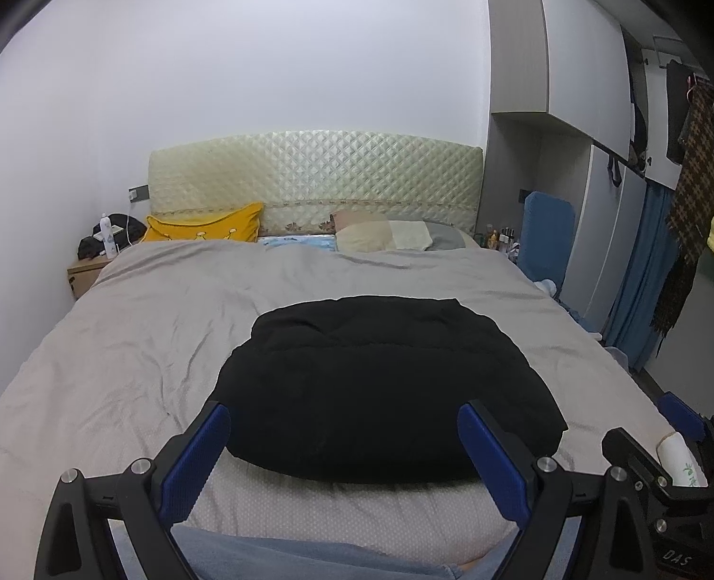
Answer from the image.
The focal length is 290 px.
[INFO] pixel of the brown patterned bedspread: brown patterned bedspread not found
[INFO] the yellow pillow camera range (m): 1.2
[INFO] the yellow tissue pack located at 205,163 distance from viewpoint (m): not found
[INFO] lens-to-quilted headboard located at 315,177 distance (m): 1.3
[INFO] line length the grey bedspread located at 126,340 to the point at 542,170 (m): 2.0
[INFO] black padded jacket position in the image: 377,382
